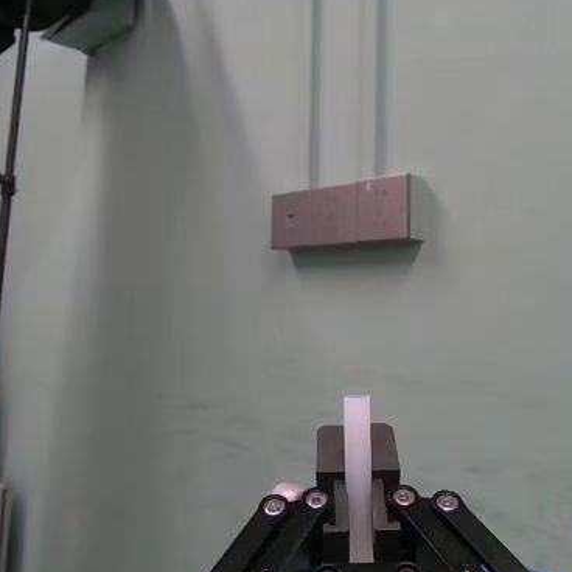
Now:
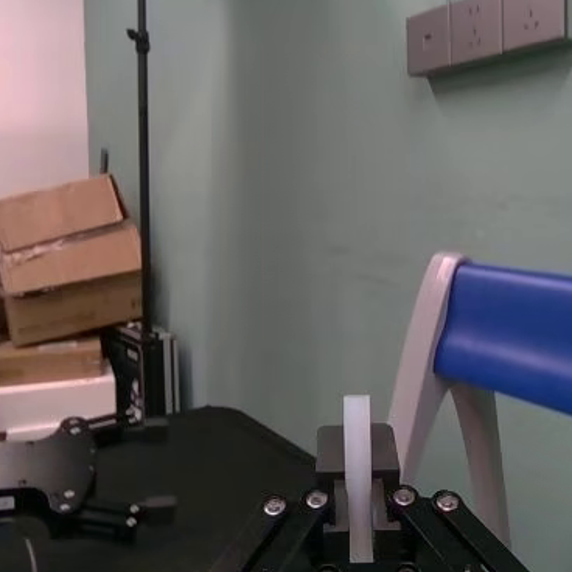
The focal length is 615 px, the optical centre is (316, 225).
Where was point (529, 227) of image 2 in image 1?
[376, 404]
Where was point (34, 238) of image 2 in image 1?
out of view
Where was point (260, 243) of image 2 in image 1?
[115, 390]
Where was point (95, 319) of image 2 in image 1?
out of view
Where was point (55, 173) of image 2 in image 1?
out of view
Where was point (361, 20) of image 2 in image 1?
[231, 187]
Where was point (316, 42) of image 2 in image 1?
[187, 199]
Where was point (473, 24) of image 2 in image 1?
[331, 212]
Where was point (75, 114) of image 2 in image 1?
out of view
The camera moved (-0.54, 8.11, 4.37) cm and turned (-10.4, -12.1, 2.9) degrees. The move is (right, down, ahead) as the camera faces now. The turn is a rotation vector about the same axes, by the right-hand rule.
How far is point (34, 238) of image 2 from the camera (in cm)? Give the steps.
Match in image 1: out of view, so can't triangulate
Estimated depth ~ 174.3 cm
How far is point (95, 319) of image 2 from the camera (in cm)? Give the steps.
Match in image 1: out of view, so can't triangulate
Estimated depth ~ 183.1 cm
